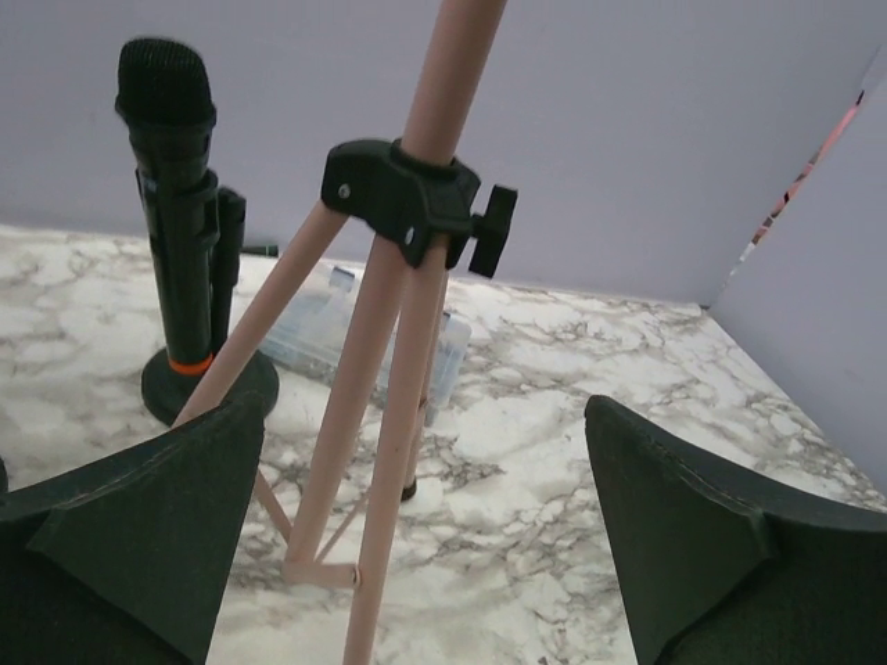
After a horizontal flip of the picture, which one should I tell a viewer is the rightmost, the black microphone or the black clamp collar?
The black microphone.
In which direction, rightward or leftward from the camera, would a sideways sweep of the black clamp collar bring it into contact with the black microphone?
Leftward.
